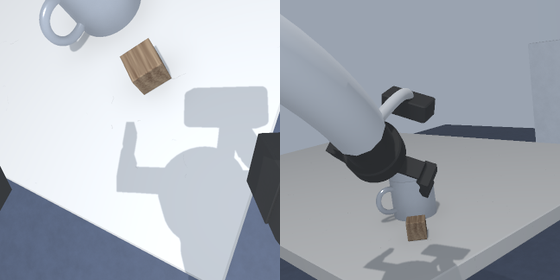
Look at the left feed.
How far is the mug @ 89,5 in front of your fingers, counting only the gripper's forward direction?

About 21.0 centimeters.

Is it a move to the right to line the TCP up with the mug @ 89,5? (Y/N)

N.

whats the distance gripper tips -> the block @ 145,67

About 15.5 centimeters.

